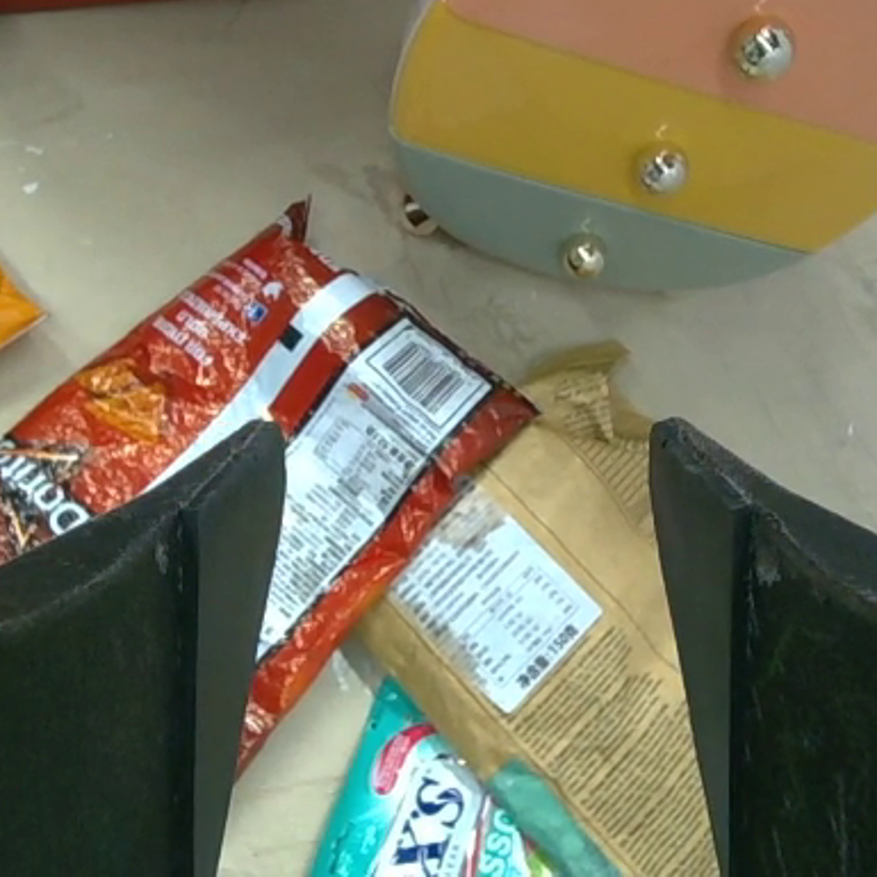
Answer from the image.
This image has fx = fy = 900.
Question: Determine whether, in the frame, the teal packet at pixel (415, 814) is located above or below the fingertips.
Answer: below

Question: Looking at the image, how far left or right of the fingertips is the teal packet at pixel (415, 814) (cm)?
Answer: 2.2 cm to the left

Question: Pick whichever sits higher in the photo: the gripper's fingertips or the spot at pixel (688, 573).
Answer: the gripper's fingertips

